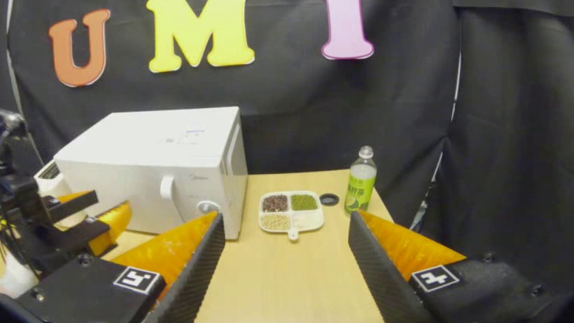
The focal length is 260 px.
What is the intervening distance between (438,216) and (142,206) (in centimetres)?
118.4

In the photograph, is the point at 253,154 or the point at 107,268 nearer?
the point at 107,268

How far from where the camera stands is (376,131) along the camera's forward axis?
0.877 m

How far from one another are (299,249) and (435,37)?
0.866 metres

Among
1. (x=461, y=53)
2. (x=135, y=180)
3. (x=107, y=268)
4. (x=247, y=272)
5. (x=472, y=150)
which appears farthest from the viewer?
(x=472, y=150)

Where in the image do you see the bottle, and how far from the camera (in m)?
(360, 183), 0.558 m

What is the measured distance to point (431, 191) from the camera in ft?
3.480

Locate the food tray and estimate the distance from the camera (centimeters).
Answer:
[290,211], 64.5 centimeters

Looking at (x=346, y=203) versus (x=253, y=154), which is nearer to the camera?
(x=346, y=203)

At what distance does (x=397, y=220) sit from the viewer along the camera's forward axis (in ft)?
3.915

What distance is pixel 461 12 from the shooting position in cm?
57.5

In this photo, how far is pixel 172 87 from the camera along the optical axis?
0.757 meters

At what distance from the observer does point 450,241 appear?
0.930 m

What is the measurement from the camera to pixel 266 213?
64.2 cm

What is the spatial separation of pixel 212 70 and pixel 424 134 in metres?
0.837

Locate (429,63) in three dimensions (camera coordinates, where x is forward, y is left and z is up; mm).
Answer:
(719, -514, 368)

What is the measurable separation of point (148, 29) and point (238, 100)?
429 mm

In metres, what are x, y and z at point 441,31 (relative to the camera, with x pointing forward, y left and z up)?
(0.648, -0.561, 0.486)

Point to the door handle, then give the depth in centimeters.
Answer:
[170, 198], 42.3 centimeters

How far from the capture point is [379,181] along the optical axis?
39.95 inches
